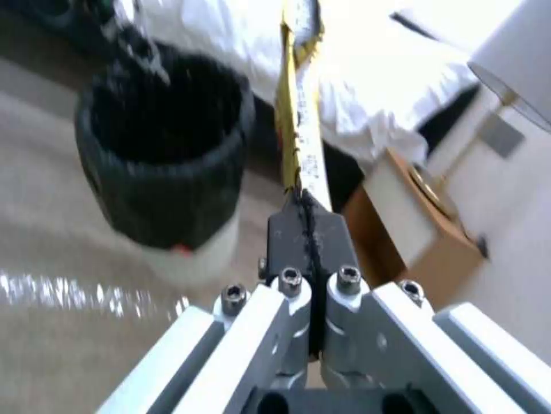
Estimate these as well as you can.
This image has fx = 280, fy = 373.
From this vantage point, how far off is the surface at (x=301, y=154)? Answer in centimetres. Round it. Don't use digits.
Fourteen centimetres
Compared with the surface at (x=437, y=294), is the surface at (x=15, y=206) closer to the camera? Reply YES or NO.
YES
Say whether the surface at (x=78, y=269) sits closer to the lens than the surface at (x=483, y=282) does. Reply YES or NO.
YES
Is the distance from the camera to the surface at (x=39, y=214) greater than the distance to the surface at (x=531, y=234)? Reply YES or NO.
NO
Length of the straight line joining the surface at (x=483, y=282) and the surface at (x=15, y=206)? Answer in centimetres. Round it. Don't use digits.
One hundred fifty-five centimetres
